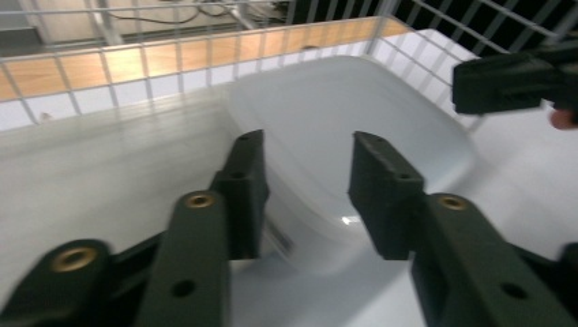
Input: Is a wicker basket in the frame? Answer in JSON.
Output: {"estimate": false}
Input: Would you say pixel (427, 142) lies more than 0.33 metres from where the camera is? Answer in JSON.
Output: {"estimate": false}
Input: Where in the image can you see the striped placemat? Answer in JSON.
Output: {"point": null}
